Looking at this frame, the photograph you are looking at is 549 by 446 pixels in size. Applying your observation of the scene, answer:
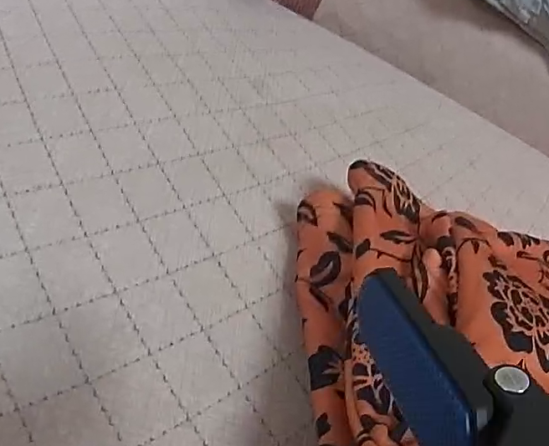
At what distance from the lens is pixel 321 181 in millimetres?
391

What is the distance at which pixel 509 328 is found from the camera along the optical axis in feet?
0.770

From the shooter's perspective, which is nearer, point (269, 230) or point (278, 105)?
point (269, 230)

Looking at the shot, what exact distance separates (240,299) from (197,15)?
1.030 feet

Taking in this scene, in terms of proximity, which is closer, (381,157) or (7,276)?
(7,276)

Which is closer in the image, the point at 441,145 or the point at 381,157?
the point at 381,157

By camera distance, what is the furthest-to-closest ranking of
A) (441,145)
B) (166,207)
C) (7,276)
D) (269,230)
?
1. (441,145)
2. (269,230)
3. (166,207)
4. (7,276)

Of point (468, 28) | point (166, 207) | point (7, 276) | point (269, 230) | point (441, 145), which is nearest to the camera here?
point (7, 276)

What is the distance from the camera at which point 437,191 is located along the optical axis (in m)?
0.477

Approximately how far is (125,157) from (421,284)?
18.7 cm

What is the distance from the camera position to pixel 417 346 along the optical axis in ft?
0.309

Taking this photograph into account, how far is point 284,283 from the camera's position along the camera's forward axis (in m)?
0.302

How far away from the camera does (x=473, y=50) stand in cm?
67.3

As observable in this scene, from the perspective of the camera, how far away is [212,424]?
0.220 metres

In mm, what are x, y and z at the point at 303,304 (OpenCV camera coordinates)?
(17, 44, 281)

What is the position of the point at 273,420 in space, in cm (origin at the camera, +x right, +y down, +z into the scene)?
(0.3, 9.6, 23.8)

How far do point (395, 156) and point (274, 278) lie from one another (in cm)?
23.0

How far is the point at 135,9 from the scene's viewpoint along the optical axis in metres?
0.421

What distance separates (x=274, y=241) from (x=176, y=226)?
66 mm

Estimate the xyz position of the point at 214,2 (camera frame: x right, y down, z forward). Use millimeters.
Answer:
(-58, -231, 506)

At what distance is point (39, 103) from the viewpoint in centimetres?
28.7

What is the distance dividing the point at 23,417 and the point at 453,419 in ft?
0.533

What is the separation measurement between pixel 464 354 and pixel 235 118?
32.1 cm
